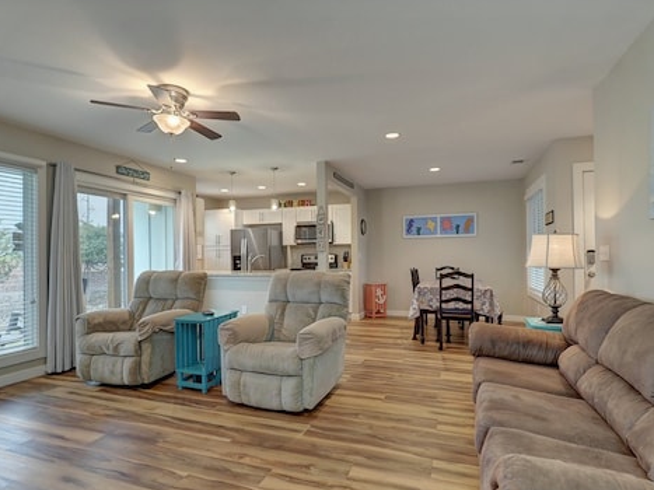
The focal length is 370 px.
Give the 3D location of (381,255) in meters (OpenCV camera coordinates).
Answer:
(1.10, 0.23, 7.51)

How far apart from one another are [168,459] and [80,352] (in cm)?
190

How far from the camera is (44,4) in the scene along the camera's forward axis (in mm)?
1940

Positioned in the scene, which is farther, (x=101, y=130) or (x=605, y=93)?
(x=101, y=130)

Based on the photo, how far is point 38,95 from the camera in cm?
301

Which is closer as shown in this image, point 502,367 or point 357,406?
point 502,367

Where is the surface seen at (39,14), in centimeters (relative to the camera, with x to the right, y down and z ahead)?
(-158, -126, 202)

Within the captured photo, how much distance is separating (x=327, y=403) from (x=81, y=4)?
9.97ft

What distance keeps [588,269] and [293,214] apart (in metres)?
5.04

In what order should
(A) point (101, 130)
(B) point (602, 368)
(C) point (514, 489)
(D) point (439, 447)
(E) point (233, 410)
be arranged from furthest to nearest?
1. (A) point (101, 130)
2. (E) point (233, 410)
3. (D) point (439, 447)
4. (B) point (602, 368)
5. (C) point (514, 489)

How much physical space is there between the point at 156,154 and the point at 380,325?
14.1ft

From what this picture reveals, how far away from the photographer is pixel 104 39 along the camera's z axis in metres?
2.27

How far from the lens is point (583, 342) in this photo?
2.20 m

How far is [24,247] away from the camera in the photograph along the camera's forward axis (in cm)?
372

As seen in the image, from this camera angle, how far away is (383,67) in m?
2.68

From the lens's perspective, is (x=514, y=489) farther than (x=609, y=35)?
No

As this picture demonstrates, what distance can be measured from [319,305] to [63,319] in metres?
2.83

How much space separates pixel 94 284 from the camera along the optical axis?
4497 millimetres

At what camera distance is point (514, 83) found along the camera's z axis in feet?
9.68

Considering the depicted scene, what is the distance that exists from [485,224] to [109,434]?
653cm

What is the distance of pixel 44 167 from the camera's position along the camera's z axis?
3873 mm

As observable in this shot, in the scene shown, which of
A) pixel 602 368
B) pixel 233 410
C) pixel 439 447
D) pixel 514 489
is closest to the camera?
pixel 514 489

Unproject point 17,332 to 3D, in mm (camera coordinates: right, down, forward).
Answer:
(-3146, 895, 3631)
